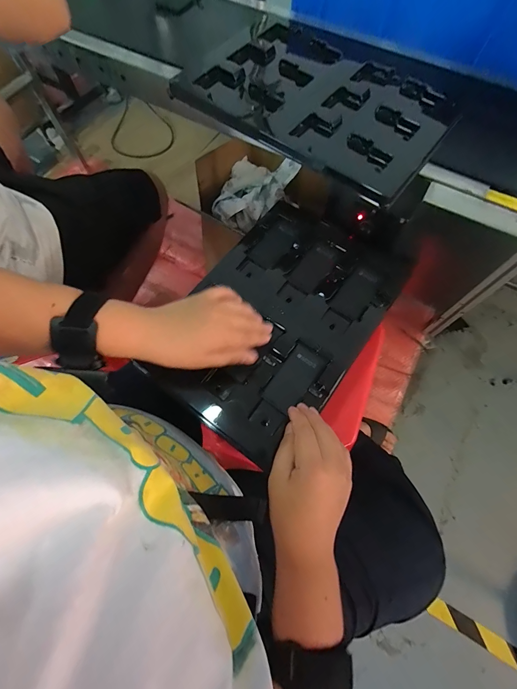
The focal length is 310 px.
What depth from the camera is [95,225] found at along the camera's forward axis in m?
0.678

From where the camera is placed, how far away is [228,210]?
851 mm

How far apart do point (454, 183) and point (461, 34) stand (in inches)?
15.64

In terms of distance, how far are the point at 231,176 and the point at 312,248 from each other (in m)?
0.648

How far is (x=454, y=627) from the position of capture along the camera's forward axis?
2.630ft

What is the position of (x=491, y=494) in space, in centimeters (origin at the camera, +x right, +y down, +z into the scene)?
(68.6, 44.1, 91.8)

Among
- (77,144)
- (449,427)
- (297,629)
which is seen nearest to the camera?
(297,629)

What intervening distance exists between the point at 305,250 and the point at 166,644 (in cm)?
43.6

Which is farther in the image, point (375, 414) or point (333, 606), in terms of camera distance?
point (375, 414)

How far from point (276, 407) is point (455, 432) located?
0.931 meters

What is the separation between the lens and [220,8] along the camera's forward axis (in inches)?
20.26

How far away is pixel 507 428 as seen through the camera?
3.240 ft

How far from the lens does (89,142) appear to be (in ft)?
4.882

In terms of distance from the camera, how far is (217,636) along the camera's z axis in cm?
17.0

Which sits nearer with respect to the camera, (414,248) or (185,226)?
(414,248)

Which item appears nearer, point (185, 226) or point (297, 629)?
point (297, 629)

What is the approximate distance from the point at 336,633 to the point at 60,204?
0.785 m

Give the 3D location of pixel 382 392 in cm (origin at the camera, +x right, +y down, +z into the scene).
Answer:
(41.4, 16.1, 104.1)

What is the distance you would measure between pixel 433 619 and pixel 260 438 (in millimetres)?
867

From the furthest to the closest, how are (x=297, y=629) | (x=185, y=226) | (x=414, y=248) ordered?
(x=185, y=226)
(x=414, y=248)
(x=297, y=629)

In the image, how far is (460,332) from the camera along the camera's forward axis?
114.2cm

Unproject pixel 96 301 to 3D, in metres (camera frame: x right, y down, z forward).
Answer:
(-0.148, -0.039, 0.284)

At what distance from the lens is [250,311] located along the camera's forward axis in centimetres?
36.2
